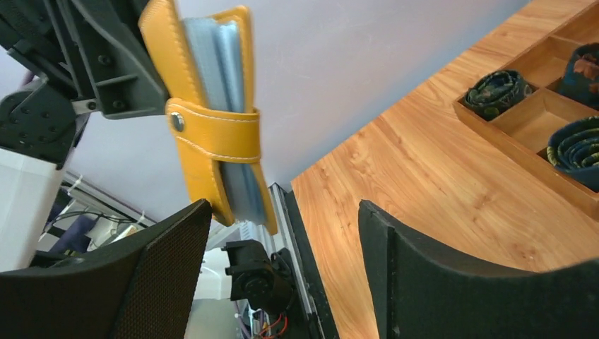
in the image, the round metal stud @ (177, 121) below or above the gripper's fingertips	above
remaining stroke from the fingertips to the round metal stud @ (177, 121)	0.026 meters
